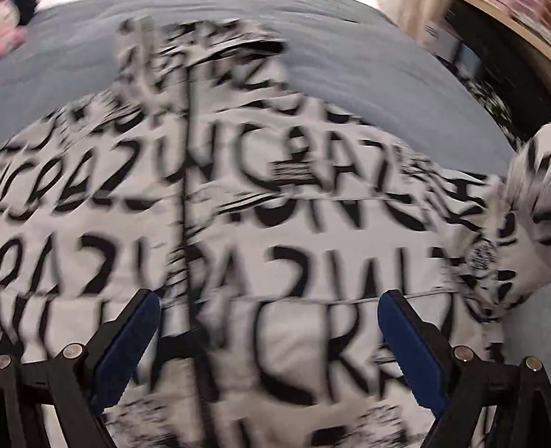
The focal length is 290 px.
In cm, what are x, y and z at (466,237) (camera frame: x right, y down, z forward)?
(21.1, 1.6, 26.6)

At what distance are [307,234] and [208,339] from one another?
0.404ft

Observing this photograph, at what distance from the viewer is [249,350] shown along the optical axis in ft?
0.616

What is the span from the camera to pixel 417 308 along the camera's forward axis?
0.732 feet

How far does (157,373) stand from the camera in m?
0.163

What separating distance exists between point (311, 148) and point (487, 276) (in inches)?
9.39

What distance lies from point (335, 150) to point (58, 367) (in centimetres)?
31.6

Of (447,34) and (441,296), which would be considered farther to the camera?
(447,34)

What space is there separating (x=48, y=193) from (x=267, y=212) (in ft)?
0.749

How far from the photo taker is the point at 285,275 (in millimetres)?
228

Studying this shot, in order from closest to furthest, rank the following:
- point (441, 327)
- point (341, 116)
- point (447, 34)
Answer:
1. point (441, 327)
2. point (341, 116)
3. point (447, 34)

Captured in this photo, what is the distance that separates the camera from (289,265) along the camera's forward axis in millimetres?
233

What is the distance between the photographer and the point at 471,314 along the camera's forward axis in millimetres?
218

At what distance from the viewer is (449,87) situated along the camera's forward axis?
0.520m

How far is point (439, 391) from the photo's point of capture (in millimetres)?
58

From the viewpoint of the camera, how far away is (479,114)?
487 millimetres

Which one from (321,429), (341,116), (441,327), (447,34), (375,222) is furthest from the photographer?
(447,34)

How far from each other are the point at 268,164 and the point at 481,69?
1.039 meters

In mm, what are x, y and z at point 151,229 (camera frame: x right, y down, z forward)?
(-106, 5, 230)

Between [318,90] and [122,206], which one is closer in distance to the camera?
[122,206]

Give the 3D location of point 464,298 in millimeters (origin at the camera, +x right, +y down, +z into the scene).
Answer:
(183, 73, 227)

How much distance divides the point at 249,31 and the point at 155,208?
32.5 centimetres
